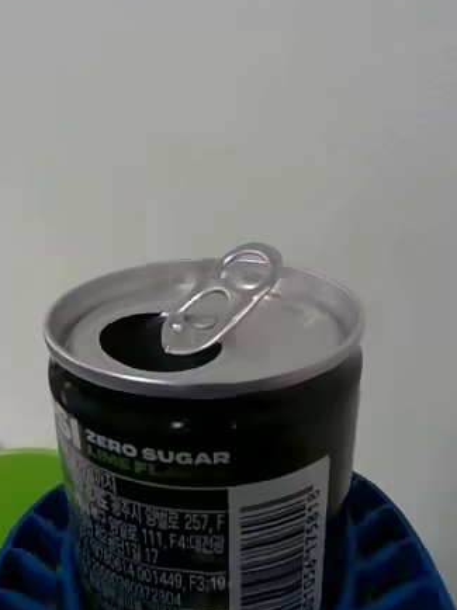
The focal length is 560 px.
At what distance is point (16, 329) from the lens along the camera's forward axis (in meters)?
0.507

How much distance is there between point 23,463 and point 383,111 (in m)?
0.280

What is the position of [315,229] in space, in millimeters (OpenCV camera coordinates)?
(41, -35, 263)

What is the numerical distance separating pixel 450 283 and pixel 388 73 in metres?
0.087

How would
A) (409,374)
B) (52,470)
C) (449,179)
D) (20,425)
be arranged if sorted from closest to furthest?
(449,179)
(409,374)
(52,470)
(20,425)

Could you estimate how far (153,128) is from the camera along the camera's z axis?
0.981ft

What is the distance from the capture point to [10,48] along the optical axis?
0.345 m

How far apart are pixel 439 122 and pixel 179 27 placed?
0.133 m

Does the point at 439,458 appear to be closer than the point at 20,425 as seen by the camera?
Yes

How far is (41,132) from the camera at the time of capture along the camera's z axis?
360mm

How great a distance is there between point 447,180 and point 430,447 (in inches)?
5.16

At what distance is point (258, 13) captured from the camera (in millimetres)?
235

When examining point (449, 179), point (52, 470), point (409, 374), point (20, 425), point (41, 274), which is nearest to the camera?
point (449, 179)

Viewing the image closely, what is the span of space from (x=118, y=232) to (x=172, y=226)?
50mm

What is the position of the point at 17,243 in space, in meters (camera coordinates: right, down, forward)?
(-0.170, -0.049, 0.438)

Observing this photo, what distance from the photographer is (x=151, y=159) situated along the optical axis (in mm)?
310

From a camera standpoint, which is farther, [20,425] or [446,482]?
[20,425]

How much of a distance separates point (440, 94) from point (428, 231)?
53 millimetres

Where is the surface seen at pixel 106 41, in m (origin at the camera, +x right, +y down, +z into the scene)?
(-0.066, -0.142, 0.294)

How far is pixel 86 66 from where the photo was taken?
311mm

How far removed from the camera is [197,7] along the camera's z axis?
9.93 inches

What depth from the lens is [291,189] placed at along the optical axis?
0.262m

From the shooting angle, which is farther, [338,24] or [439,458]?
[439,458]
